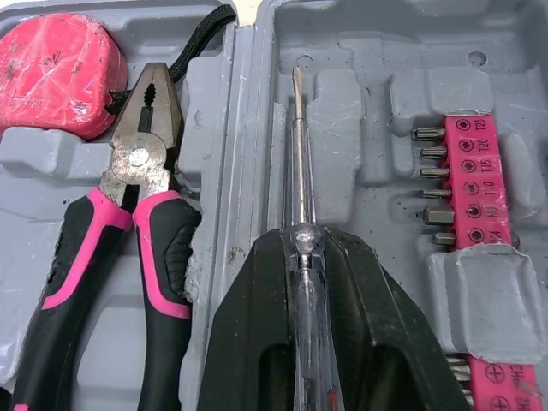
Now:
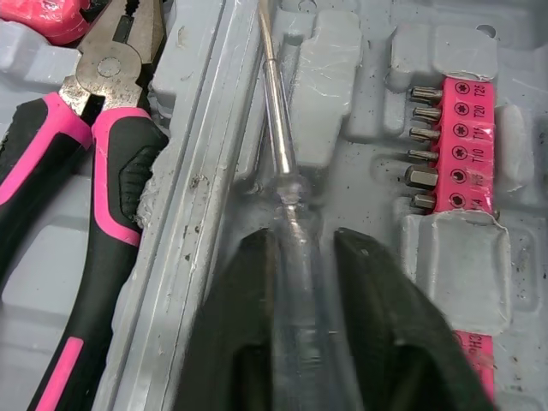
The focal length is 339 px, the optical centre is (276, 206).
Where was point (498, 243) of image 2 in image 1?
[523, 271]
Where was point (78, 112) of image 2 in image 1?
[118, 203]
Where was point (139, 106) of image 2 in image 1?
[170, 188]
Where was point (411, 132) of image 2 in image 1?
[421, 172]
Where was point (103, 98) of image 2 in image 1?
[137, 186]
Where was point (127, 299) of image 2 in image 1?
[189, 372]
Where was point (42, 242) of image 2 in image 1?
[104, 324]
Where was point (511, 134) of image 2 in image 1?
[518, 163]
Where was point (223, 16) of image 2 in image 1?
[232, 93]
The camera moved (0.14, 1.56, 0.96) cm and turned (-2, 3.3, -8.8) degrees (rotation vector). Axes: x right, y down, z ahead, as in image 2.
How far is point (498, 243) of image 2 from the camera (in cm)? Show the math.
Same point in image 1: (523, 271)
Lens distortion: small
Without the rotation = (523, 271) rotated by (2, -3.3, 8.8) degrees = (481, 290)
Disparity in y = 290 - 243 = 47 px
Pixels from centre = 290 - 206 = 84 px
Depth = (focal length * move down - pixels from centre * move ahead) / disparity = (339 * 1.56 - 84 * 0.96) / 47 = (528.84 - 80.64) / 47 = 448.2 / 47 = 9.5 cm
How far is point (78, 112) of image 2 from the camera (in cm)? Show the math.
Same point in image 1: (118, 203)
Lens distortion: small
Without the rotation = (118, 203) rotated by (2, -3.3, 8.8) degrees = (97, 165)
Disparity in y = 165 - 112 = 53 px
Pixels from centre = 165 - 206 = -41 px
Depth = (focal length * move down - pixels from centre * move ahead) / disparity = (339 * 1.56 - (-41) * 0.96) / 53 = (528.84 - (-39.36)) / 53 = 568.2 / 53 = 10.7 cm
